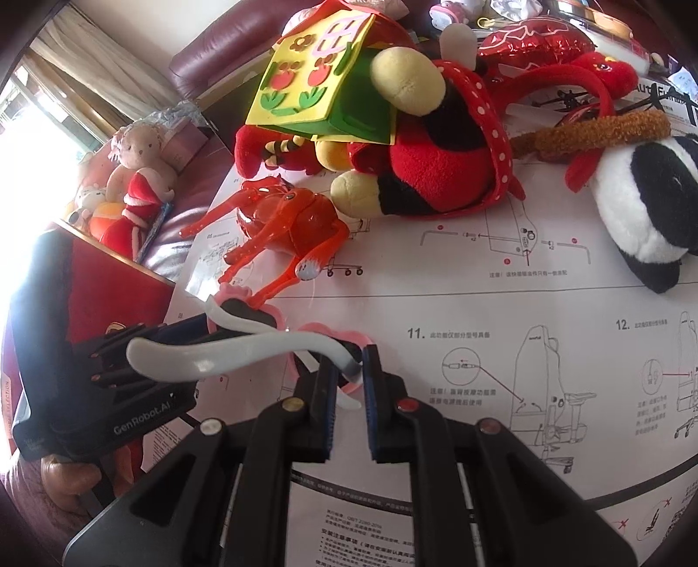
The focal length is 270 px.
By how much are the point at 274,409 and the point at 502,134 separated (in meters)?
0.163

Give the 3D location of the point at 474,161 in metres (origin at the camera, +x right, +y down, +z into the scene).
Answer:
(0.068, -0.068, 0.124)

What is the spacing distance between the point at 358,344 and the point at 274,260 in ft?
0.384

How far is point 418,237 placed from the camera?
17.7 centimetres

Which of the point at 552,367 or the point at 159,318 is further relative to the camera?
the point at 159,318

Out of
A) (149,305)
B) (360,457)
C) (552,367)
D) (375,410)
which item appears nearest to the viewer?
(375,410)

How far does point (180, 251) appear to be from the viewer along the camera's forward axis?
0.361m

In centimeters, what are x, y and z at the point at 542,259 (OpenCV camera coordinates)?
(11.7, -1.5, 13.2)

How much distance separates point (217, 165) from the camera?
1.519ft

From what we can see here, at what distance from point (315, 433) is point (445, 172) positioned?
0.140 meters

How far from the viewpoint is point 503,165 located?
0.119 m

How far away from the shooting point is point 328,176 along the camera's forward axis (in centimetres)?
25.3

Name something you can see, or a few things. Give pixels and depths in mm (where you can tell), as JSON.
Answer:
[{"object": "red ladybird plush", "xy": [436, 166], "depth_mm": 134}, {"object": "instruction sheet", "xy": [480, 305], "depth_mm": 140}, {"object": "panda plush", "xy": [646, 205]}]

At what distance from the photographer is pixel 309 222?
6.76 inches

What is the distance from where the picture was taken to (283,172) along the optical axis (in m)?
0.296

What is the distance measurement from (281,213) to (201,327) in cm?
10.1

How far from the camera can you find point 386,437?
0.227ft

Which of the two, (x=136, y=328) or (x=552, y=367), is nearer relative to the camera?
(x=552, y=367)
